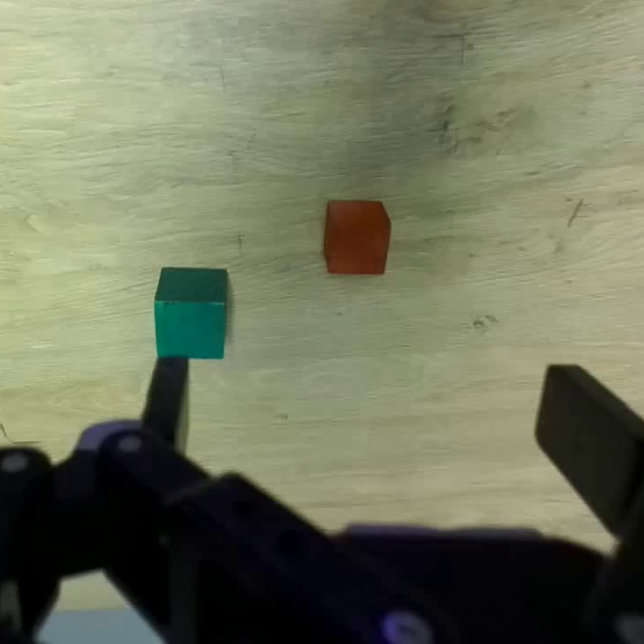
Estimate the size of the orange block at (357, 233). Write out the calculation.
Actual size ≈ 5.1 cm
Edges: (357, 200), (357, 274)
Apparent size = 274 − 200 = 74 px
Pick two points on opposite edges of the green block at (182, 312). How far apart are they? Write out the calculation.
Actual size ≈ 5.1 cm
Edges: (154, 312), (226, 314)
Apparent size = √((226 − 154)² + (314 − 312)²) = 72 px
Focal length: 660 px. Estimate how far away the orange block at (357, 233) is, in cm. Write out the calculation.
Depth = focal length × actual size / apparent size = 660 × 5.1 / 74 = 45.5 cm
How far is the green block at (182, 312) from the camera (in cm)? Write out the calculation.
Depth = focal length × actual size / apparent size = 660 × 5.1 / 72 = 46.7 cm
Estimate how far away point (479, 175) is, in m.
0.451
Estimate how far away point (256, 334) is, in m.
0.527
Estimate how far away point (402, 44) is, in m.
0.407
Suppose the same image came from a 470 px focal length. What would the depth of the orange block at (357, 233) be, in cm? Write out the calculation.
Depth = focal length × actual size / apparent size = 470 × 5.1 / 74 = 32.4 cm
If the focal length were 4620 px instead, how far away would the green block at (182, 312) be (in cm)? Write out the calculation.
Depth = focal length × actual size / apparent size = 4620 × 5.1 / 72 = 327.2 cm
